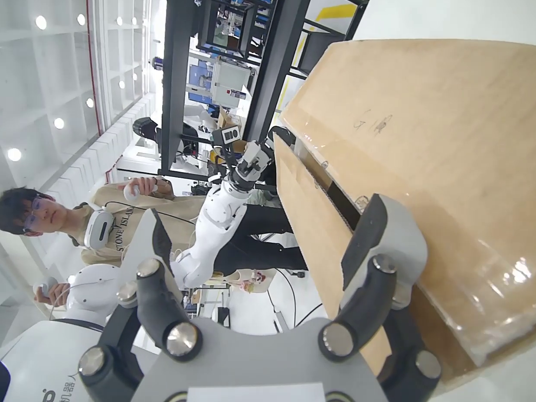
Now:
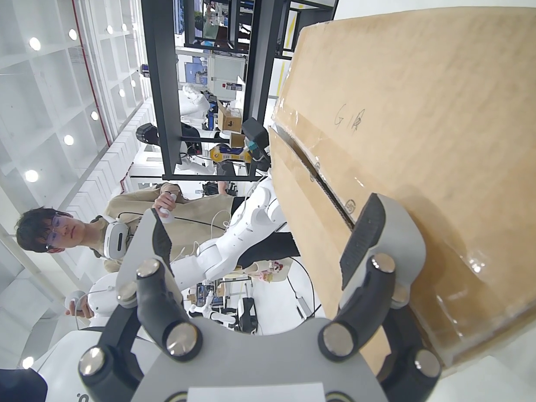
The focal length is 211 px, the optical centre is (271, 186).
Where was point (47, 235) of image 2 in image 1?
[26, 217]
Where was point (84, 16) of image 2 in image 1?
[95, 3]
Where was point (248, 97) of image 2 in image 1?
[254, 105]
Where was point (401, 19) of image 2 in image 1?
[447, 48]
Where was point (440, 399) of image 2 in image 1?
out of view
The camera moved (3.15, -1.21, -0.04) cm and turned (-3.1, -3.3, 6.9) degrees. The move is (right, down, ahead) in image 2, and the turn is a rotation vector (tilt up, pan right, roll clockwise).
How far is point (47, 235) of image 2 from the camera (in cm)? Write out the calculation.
Match in image 1: (26, 217)
Lens distortion: too large to triangulate
Depth by eye ≈ 79.6 cm
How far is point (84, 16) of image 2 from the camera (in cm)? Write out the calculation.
Match in image 1: (95, 3)
Lens distortion: too large to triangulate
Depth by eye ≈ 379.5 cm
